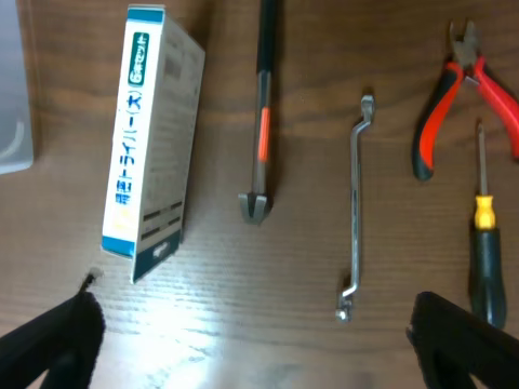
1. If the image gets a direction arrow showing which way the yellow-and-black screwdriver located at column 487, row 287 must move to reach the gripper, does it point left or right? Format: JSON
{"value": "left"}
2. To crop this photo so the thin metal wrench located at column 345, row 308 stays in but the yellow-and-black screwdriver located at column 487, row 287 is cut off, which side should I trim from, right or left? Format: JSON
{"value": "right"}
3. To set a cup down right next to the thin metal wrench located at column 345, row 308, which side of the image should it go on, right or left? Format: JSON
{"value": "right"}
